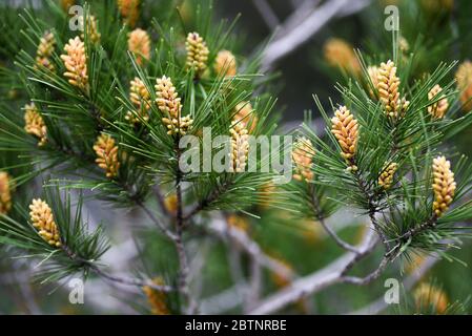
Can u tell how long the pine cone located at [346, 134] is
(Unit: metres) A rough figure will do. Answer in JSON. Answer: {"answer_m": 0.04}
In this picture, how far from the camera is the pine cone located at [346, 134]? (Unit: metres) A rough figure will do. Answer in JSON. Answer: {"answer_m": 0.63}
